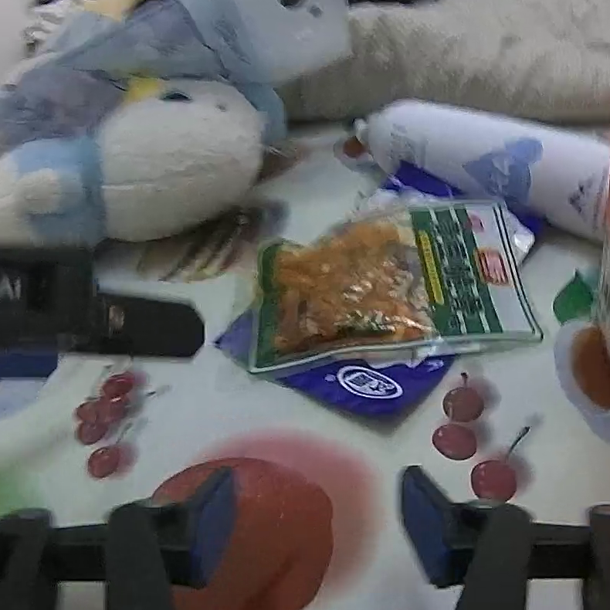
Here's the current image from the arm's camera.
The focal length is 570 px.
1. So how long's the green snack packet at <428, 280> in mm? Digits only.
140
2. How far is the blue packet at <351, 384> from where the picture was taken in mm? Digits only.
259
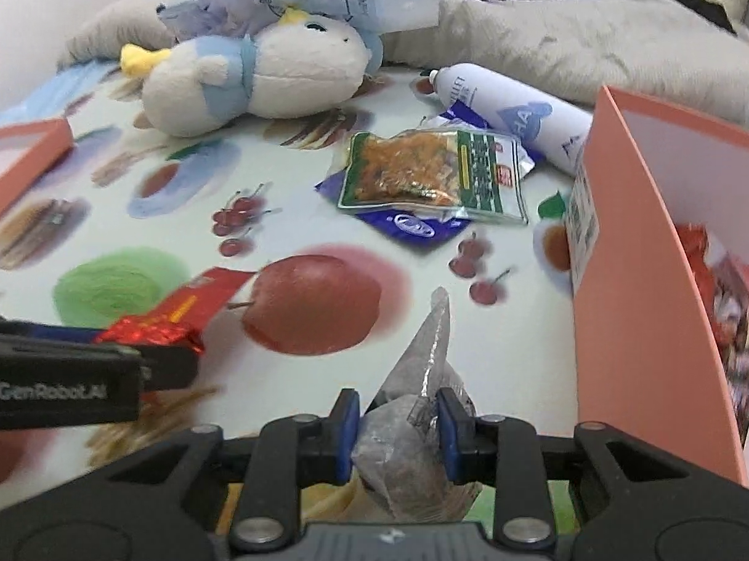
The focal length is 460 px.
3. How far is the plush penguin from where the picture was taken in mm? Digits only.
366
